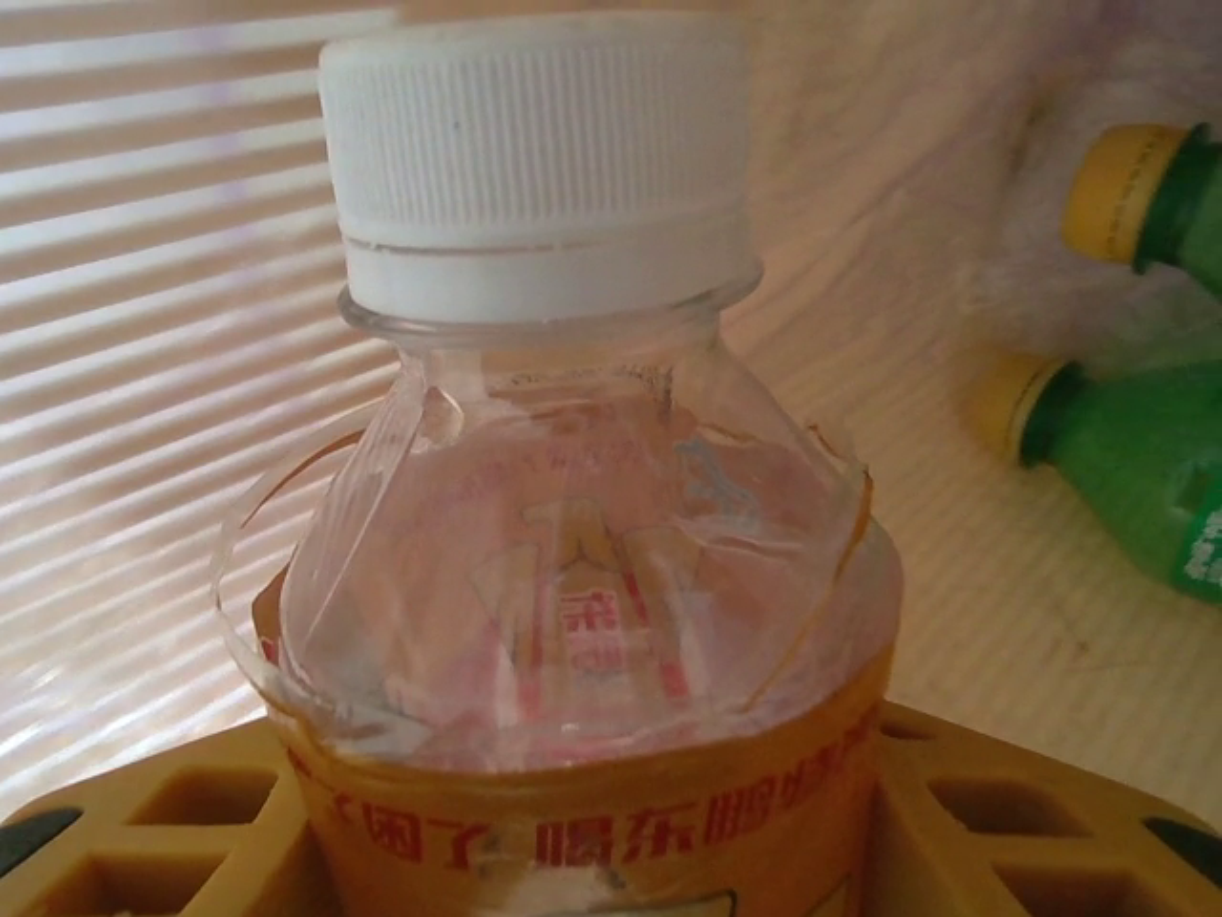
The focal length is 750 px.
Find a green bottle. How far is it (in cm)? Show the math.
Position in the image: (1142, 205)
Edges: (1141, 125), (1141, 272)
Size in pixels = 272 - 125 = 147 px
Physical size ≈ 3.3 cm
Depth = focal length * physical size / size in pixels = 750 * 3.3 / 147 = 16.8 cm
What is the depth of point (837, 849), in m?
0.063
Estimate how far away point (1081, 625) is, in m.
0.194
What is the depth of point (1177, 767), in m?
0.167
